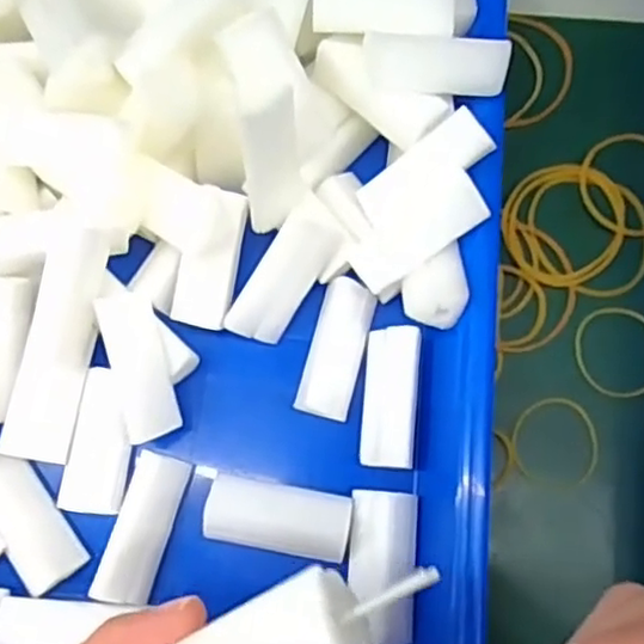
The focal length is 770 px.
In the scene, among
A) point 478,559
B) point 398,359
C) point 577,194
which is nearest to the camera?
point 478,559

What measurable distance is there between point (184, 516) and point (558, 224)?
16.9 cm

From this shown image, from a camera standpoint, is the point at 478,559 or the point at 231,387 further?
the point at 231,387

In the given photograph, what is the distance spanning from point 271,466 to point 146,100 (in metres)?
0.123

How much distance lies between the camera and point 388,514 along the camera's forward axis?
238 millimetres

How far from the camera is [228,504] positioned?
0.796 ft

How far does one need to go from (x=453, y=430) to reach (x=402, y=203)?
0.241 feet

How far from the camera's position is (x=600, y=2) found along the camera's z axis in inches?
12.06

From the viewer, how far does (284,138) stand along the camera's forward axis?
232mm

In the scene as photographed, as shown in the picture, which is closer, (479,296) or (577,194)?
(479,296)

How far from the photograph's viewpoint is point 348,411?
0.259m

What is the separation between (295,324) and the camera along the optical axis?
265mm

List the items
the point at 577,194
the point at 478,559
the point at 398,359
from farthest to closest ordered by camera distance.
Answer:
the point at 577,194 > the point at 398,359 > the point at 478,559

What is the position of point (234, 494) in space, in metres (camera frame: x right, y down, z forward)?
(-0.028, 0.054, 0.244)

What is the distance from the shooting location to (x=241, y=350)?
265 mm

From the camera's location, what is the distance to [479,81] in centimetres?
24.7

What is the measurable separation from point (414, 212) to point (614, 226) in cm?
8.8

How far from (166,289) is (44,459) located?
2.62 inches

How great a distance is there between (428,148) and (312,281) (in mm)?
57

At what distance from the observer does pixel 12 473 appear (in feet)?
0.803

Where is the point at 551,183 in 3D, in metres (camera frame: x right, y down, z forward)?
(0.086, -0.052, 0.285)

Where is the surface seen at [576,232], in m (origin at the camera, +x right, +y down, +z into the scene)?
(0.094, -0.033, 0.282)

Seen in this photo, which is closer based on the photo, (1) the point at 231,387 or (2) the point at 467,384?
(2) the point at 467,384
